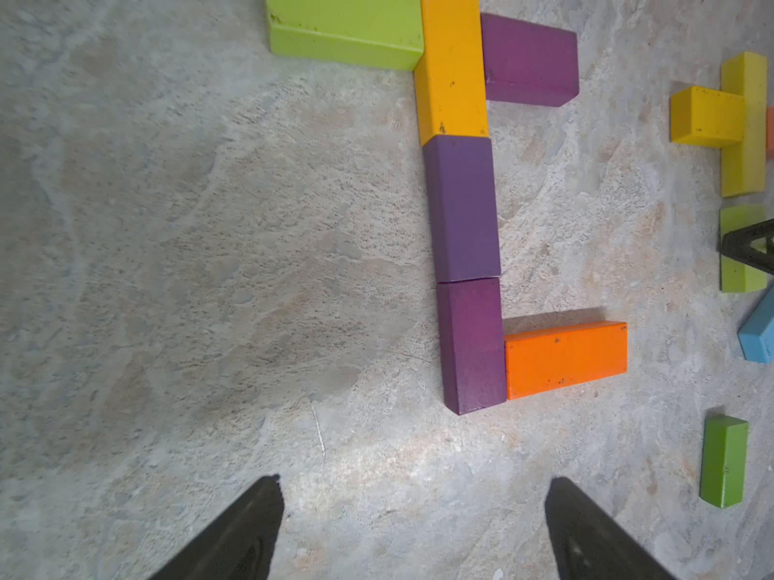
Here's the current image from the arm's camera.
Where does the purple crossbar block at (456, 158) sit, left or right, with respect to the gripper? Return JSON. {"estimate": "right"}
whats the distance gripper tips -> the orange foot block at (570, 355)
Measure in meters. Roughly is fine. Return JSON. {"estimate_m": 0.12}
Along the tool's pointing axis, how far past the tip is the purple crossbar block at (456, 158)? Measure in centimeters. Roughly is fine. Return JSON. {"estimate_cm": 9}
